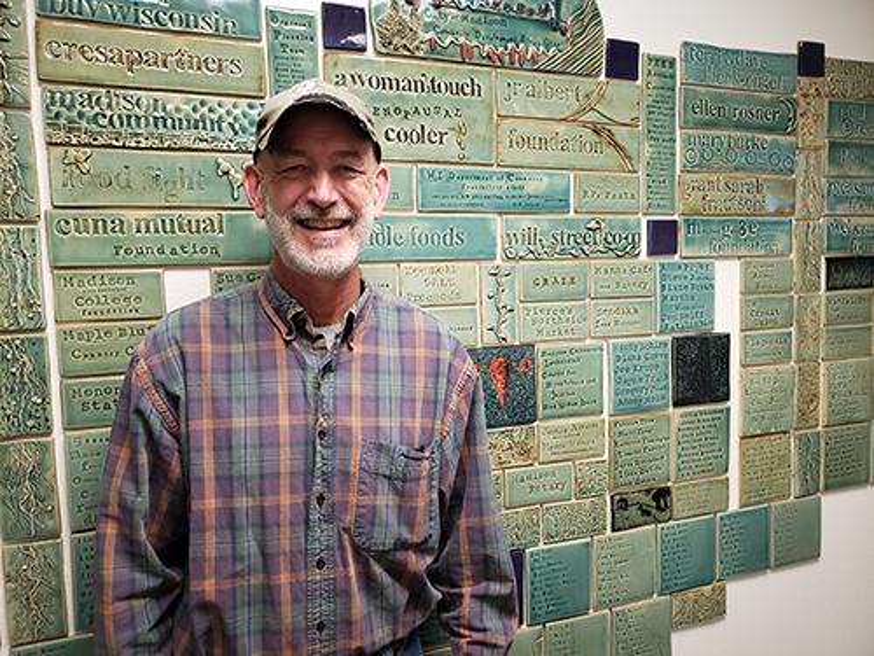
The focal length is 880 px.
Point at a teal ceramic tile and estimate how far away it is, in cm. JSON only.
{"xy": [149, 60], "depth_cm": 139.0}
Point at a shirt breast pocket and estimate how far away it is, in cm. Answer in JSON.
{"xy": [395, 497], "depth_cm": 135.5}
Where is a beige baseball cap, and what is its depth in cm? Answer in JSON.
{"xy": [313, 98], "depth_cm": 124.8}
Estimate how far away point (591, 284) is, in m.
1.720
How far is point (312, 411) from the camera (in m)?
1.331
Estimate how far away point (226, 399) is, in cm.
130.8
